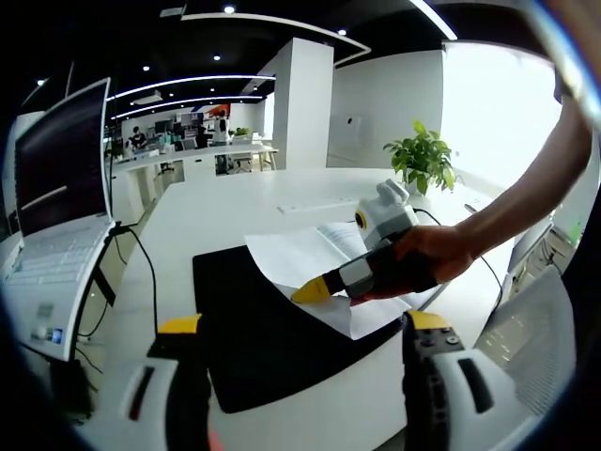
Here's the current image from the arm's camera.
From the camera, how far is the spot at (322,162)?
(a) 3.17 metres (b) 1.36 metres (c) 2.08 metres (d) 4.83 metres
a
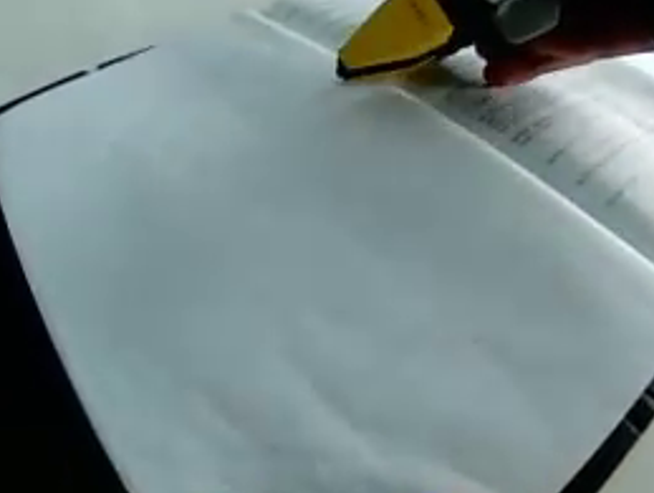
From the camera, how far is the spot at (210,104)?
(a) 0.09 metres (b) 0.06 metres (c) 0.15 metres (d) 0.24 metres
d
